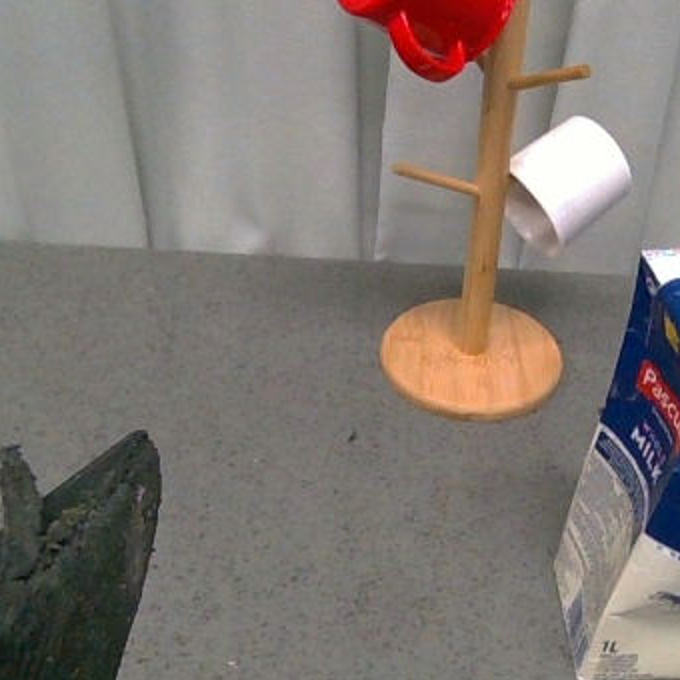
- Determine the left-right offset of the cup near (571, 175) from the fingertips. (Unit: metres) Reply in plain English.
- The lateral offset of the cup near (571, 175) from the gripper fingertips is 0.089 meters to the right.
- how far ahead along the gripper direction is the cup near (571, 175)
(Unit: metres) Reply in plain English.
- The forward offset of the cup near (571, 175) from the gripper's fingertips along the gripper's axis is 0.397 meters.
